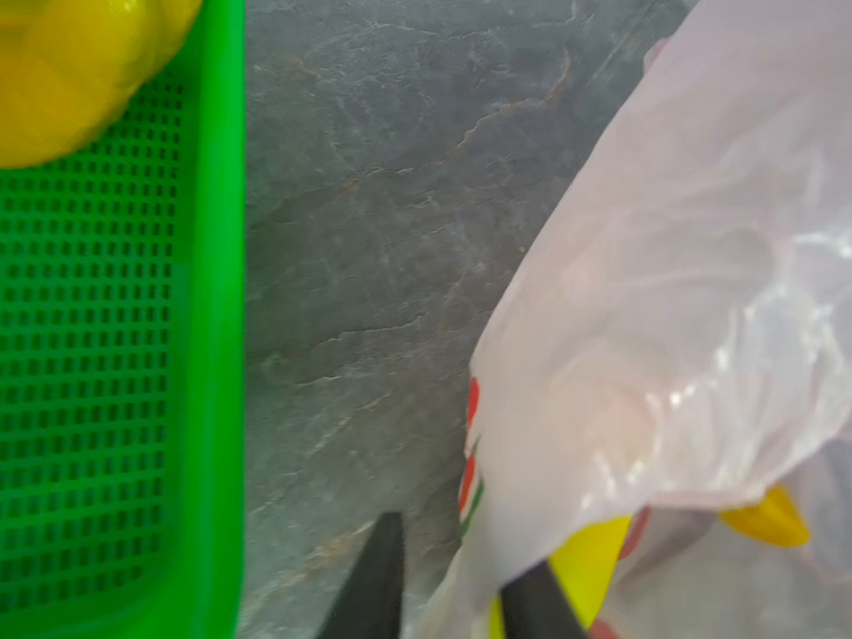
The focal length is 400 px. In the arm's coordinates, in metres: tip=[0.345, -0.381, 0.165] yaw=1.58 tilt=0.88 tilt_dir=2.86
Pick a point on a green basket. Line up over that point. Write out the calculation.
Green basket: pixel (56, 281)
Where the gripper would land: (442, 534)
Gap right in the picture ≈ -0.160 m
Gap up in the picture ≈ 0.099 m
Picture right, in the arm's axes = (cos(yaw), sin(yaw)) = (cos(1.58), sin(1.58)) = (-0.009, 1.000)
Picture up, in the arm's axes = (-sin(yaw), cos(yaw)) = (-1.000, -0.009)
Move = gap right × picture right + gap up × picture up = -0.160 × (-0.009, 1.000) + 0.099 × (-1.000, -0.009) = (-0.098, -0.161) m
New position = tip + move = (0.345, -0.381) + (-0.098, -0.161) = (0.247, -0.542) m
Length of the move = √((-0.098)² + (-0.161)²) = 0.188 m
Lined up already (within 0.02 m)? 0.188 ≥ 0.02, so no
